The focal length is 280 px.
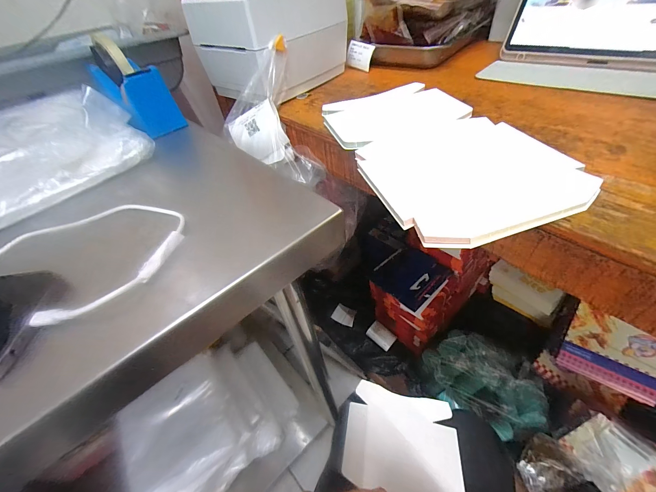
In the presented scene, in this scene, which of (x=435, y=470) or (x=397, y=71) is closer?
(x=435, y=470)

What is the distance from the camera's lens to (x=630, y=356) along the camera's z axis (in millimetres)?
635

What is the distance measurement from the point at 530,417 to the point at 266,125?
0.85 metres

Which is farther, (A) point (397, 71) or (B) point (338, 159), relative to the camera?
(A) point (397, 71)

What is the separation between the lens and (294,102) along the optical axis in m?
0.48

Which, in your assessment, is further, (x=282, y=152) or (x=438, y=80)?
(x=438, y=80)

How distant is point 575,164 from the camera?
26.4 centimetres

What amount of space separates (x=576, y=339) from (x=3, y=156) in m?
1.06

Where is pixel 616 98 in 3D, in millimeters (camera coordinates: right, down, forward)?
(369, -190, 364)

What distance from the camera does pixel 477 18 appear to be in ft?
1.87

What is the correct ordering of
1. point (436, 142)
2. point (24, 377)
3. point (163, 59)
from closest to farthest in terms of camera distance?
point (24, 377) < point (436, 142) < point (163, 59)

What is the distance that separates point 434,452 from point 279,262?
0.42 m

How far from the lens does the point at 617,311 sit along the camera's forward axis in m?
0.23

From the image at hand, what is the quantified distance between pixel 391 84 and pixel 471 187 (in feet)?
1.04

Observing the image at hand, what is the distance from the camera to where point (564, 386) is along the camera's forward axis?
706 millimetres

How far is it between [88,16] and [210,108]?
313 millimetres

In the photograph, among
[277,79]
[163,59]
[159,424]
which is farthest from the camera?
[159,424]

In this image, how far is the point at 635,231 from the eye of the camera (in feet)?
0.70

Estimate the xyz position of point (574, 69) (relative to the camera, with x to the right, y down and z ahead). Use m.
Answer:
(0.381, -0.273, 0.440)

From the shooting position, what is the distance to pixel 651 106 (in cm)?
33.8

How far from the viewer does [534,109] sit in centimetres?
37.0

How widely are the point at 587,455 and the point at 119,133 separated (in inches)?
38.86

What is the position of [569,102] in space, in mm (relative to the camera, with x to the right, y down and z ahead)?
(315, -187, 371)
